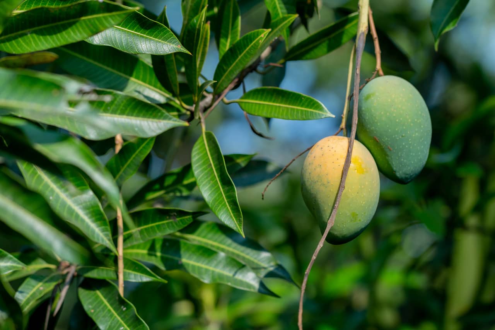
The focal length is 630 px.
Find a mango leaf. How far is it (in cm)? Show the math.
Pixel: (198, 264)
Opposite edges: (125, 248), (275, 294)
Size in the image = √((275 - 125)² + (294 - 248)²) = 157 px
Physical size ≈ 16.9 cm
Depth = focal length · physical size / size in the image = 630 · 16.9 / 157 = 67.8 cm
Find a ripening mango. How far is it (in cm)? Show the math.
Pixel: (330, 181)
Opposite edges: (331, 135), (350, 240)
Size in the image = √((350 - 331)² + (240 - 135)²) = 107 px
Physical size ≈ 9.6 cm
Depth = focal length · physical size / size in the image = 630 · 9.6 / 107 = 56.5 cm
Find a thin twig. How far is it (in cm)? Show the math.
Pixel: (120, 231)
Opposite edges: (118, 134), (123, 296)
Size in the image = √((123 - 118)² + (296 - 134)²) = 162 px
Physical size ≈ 16.4 cm
Depth = focal length · physical size / size in the image = 630 · 16.4 / 162 = 63.8 cm
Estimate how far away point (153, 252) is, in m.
0.686
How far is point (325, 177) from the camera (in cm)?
56.9
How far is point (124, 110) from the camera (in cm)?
57.0
